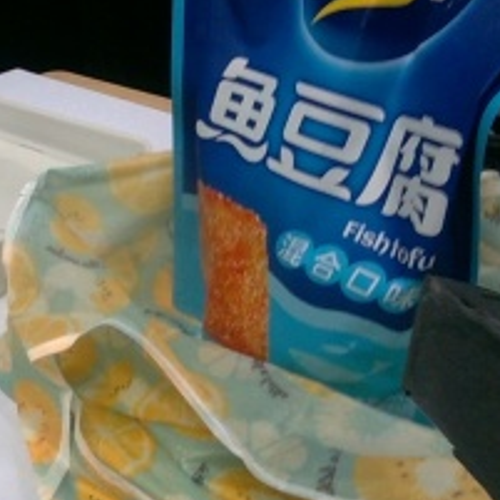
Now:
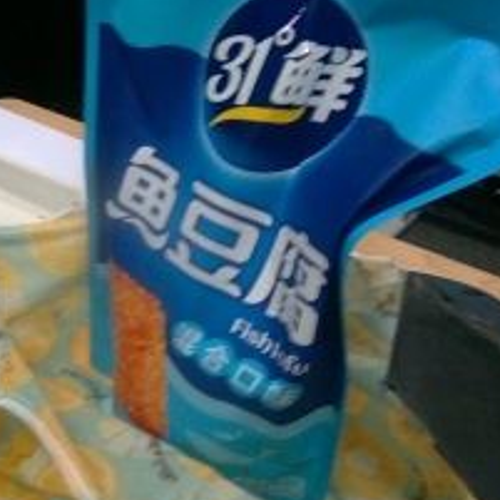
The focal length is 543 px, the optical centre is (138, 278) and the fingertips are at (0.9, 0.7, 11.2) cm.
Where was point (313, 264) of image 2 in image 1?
[442, 145]
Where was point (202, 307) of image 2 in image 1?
[310, 213]
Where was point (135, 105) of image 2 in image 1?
[227, 16]
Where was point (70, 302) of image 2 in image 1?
[150, 244]
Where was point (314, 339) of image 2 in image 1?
[443, 227]
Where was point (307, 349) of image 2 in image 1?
[434, 240]
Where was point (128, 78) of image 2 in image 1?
out of view
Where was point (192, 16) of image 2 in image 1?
out of view
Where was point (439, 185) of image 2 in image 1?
out of view
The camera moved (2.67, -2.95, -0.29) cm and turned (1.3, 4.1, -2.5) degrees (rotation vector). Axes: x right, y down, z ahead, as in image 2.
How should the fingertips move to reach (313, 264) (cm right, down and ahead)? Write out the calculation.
Same point in image 1: (442, 145)
Lens distortion: small
Without the rotation = (442, 145) rotated by (-1.3, -4.1, 2.5) degrees = (396, 175)
Shift in y = 175 − 264 = -89 px
Pixels from centre = 175 − 278 = -103 px
Depth = (focal length × move down − pixels from centre × move ahead) / shift = (543 × (-2.95) − (-103) × (-0.29)) / (-89) = (-1601.85 − 29.87) / (-89) = -1631.72 / (-89) = 18.3 cm
Right of the camera = (x − centre x) × depth / focal length = (313 − 138) × 18.3 / 543 = 5.9 cm
Down from the camera = (y − centre y) × depth / focal length = (264 − 278) × 18.3 / 543 = -0.5 cm
Offset = (right, down, depth) − fingertips = (5.9, -0.5, 18.3) − (0.9, 0.7, 11.2) = (5.0, -1.2, 7.1) cm
Would closing now pinch that exact spot? no
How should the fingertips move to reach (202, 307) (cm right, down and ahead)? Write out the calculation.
Same point in image 1: (310, 213)
Lens distortion: small
Without the rotation = (310, 213) rotated by (-1.3, -4.1, 2.5) degrees = (270, 233)
Shift in y = 233 − 307 = -74 px
Pixels from centre = 233 − 278 = -45 px
Depth = (focal length × move down − pixels from centre × move ahead) / shift = (543 × (-2.95) − (-45) × (-0.29)) / (-74) = (-1601.85 − 13.05) / (-74) = -1614.9 / (-74) = 21.8 cm
Right of the camera = (x − centre x) × depth / focal length = (202 − 138) × 21.8 / 543 = 2.6 cm
Down from the camera = (y − centre y) × depth / focal length = (307 − 278) × 21.8 / 543 = 1.2 cm
Offset = (right, down, depth) − fingertips = (2.6, 1.2, 21.8) − (0.9, 0.7, 11.2) = (1.7, 0.5, 10.6) cm
Would closing now pinch that exact spot? no
